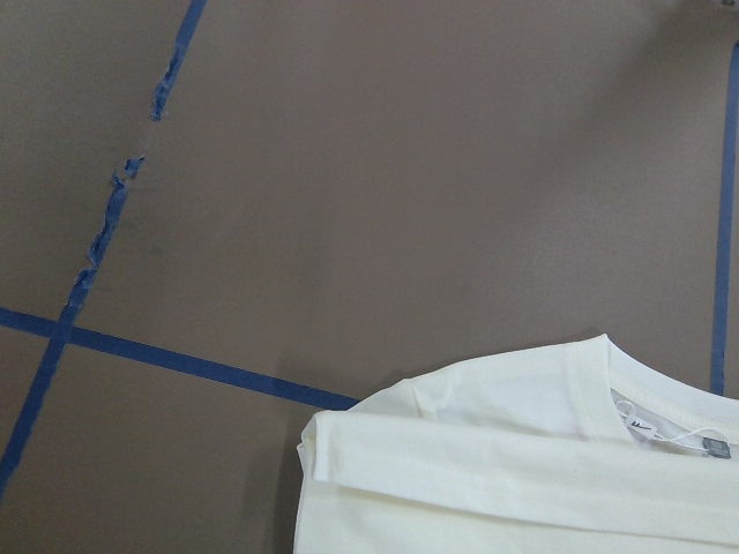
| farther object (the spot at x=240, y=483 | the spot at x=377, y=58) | the spot at x=377, y=58 |
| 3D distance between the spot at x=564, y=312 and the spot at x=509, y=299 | 3.7 cm |
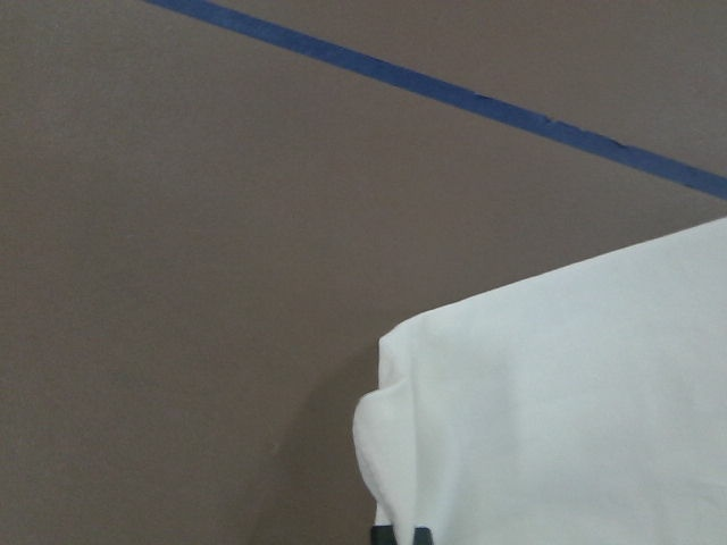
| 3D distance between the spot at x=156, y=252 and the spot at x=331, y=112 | 9.1 cm |
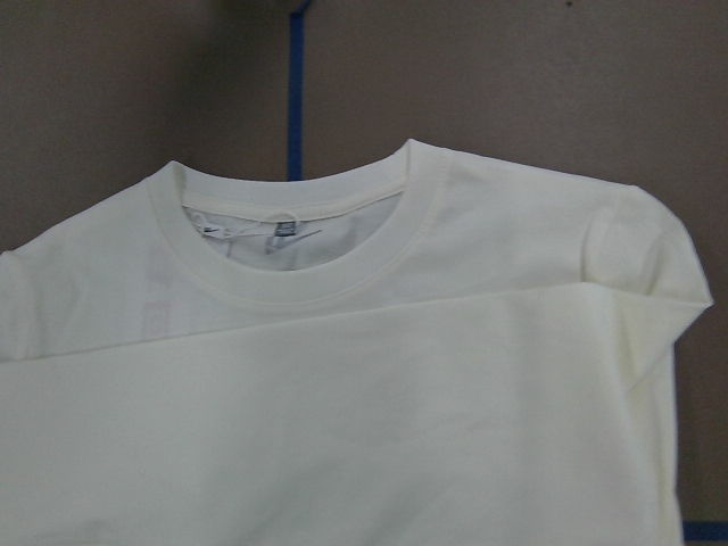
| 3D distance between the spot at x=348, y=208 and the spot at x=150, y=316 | 14.9 cm |
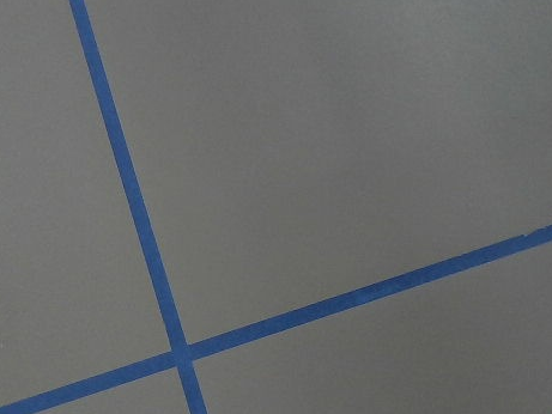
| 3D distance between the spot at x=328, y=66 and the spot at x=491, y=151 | 12.2 cm |
